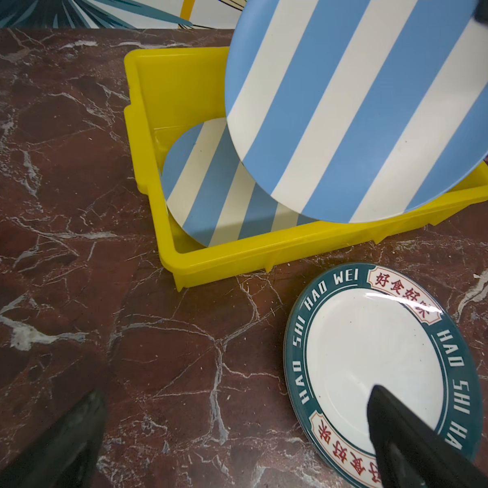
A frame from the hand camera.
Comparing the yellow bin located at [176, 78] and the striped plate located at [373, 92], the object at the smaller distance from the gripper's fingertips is the striped plate.
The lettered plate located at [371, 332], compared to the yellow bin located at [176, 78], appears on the right side in the image.
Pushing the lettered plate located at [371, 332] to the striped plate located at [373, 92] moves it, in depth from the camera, closer
